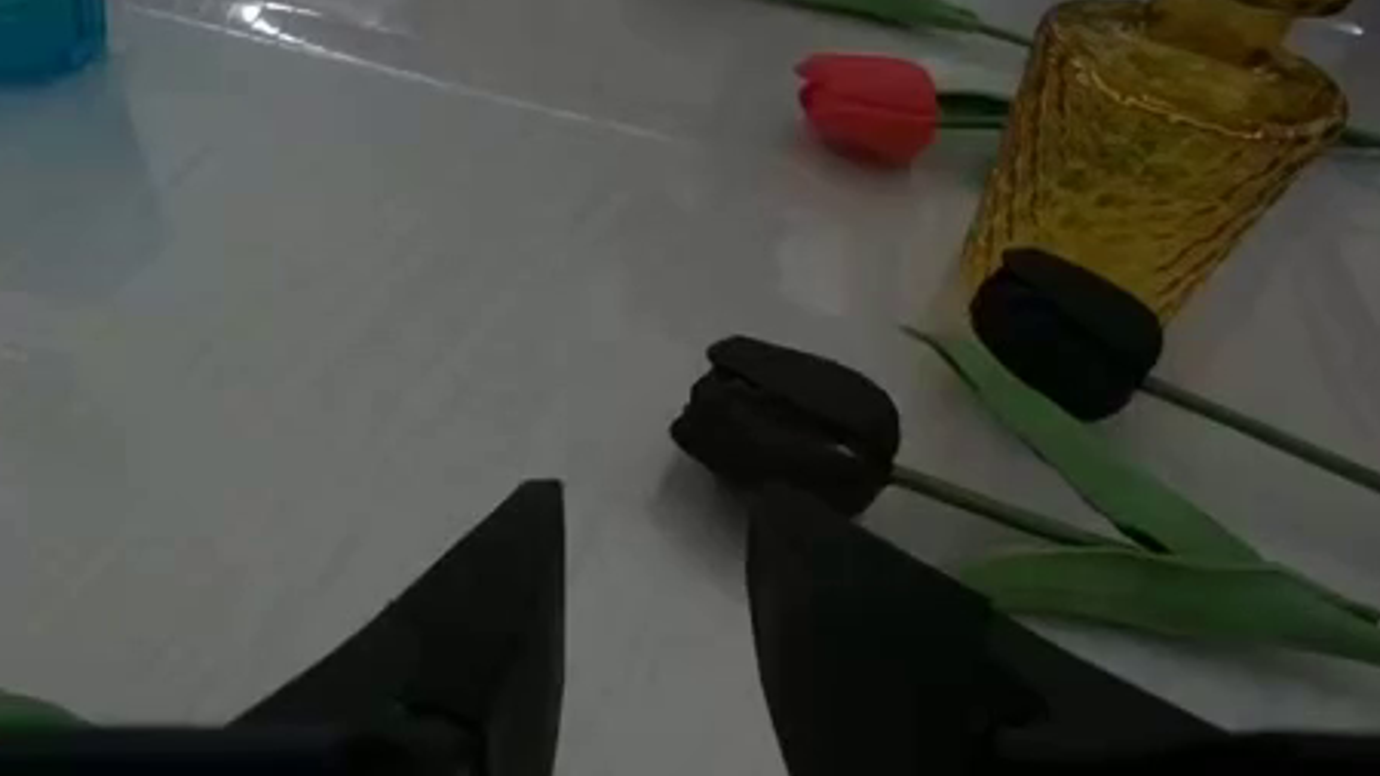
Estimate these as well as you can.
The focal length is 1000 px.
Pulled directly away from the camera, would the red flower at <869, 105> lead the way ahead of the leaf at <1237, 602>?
yes

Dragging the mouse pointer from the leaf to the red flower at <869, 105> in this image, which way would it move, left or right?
left

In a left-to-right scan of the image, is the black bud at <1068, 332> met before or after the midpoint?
after

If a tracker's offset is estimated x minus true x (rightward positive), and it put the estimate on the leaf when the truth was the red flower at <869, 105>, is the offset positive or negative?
positive

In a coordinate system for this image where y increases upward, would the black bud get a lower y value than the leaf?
no

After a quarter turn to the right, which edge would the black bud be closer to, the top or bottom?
bottom

